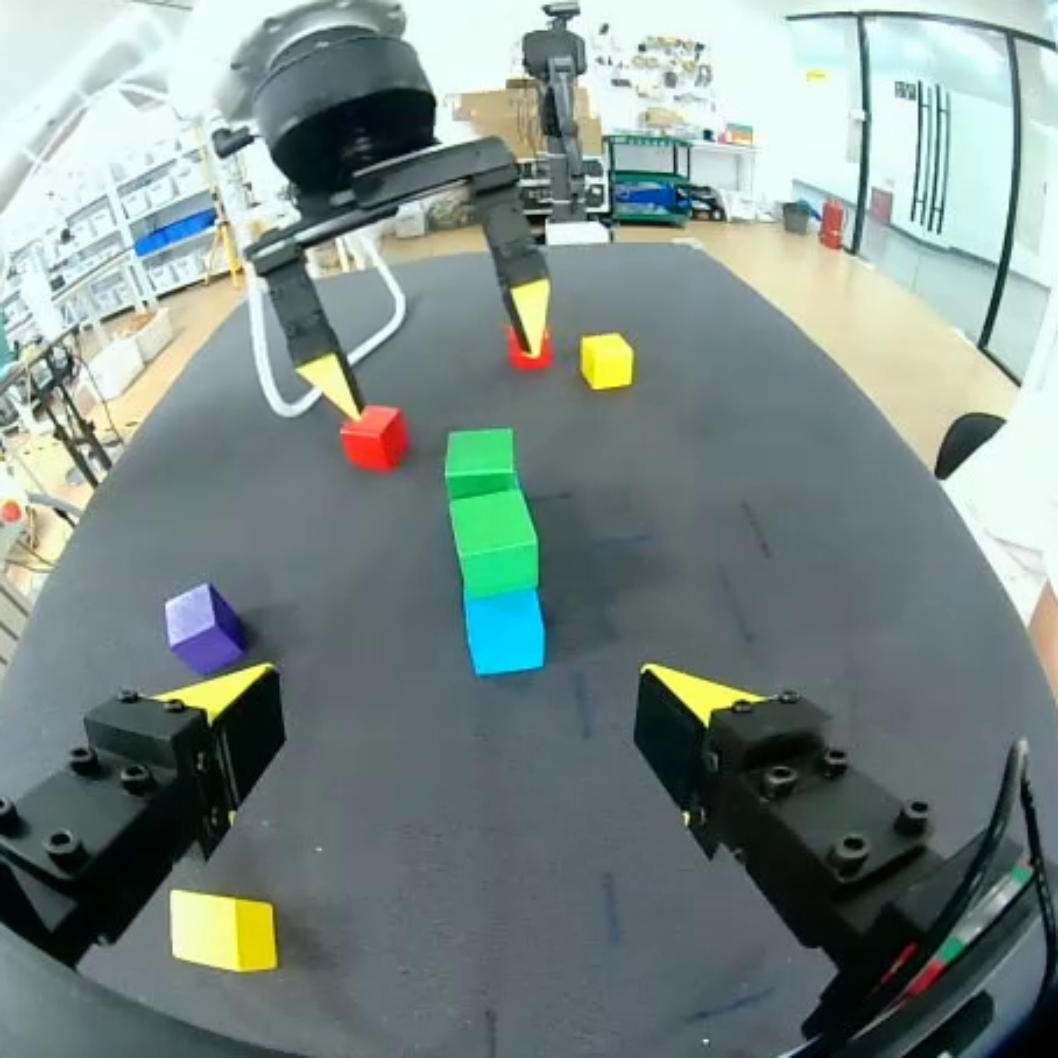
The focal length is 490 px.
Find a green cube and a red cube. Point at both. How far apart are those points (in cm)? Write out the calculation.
Green cube: pixel (495, 534), depth ~ 18.5 cm
Red cube: pixel (376, 441), depth ~ 29.5 cm
Offset across the image ~ 8.3 cm
Depth offset = 29.5 - 18.5 = 11.0 cm
Straight-line distance = sqrt(offset across the image**2 + depth offset**2) = sqrt(8.3**2 + 11.0**2) = 13.8 cm
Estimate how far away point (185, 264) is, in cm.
346.6
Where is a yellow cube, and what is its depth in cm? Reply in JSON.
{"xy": [604, 353], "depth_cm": 33.4}
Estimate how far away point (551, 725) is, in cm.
18.5
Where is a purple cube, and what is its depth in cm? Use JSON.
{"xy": [206, 632], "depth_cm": 20.1}
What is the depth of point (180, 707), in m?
0.07
